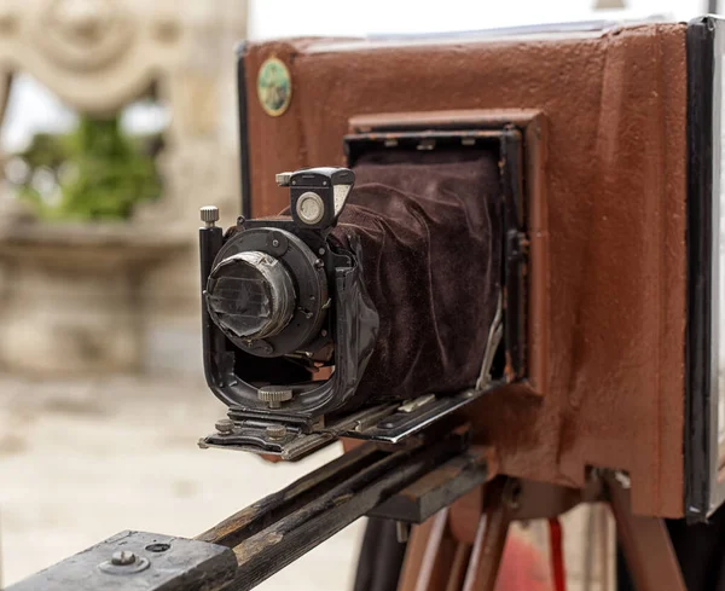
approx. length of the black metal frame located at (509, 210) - 6 inches
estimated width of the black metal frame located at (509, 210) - 4 inches
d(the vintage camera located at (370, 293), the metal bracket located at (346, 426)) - 3 inches
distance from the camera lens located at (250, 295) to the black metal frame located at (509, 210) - 9 inches
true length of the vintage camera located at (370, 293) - 9 inches
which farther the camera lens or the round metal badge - The round metal badge
